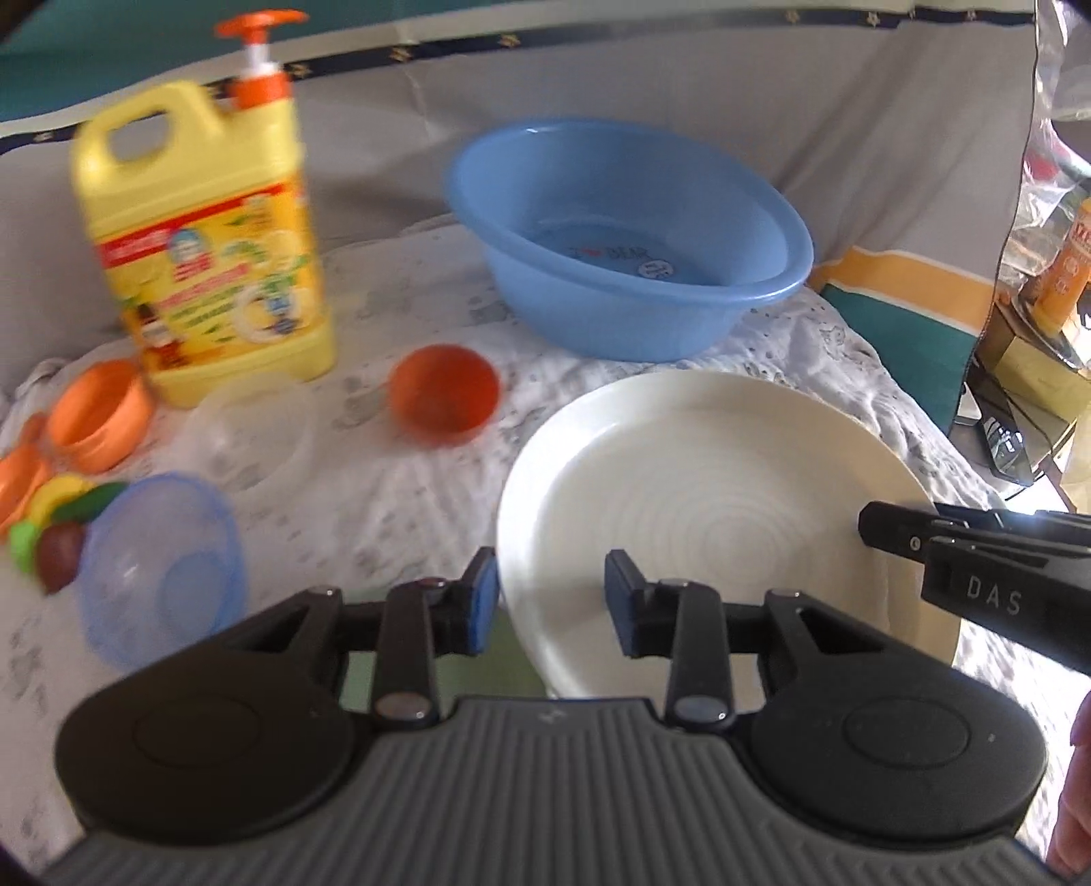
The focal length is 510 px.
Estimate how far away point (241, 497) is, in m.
0.261
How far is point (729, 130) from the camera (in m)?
0.414
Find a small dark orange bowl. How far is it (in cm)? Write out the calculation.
Location: (444, 389)
Edges: (388, 395), (500, 395)
Apparent size = 500 - 388 = 112 px
Actual size ~ 6.4 cm
Distance from the camera = focal length * actual size / apparent size = 510 * 6.4 / 112 = 29.1 cm
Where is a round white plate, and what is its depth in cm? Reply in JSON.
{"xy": [736, 484], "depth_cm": 19.3}
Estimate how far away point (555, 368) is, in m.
0.341
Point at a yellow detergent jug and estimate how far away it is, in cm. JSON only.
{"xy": [198, 229], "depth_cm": 22.1}
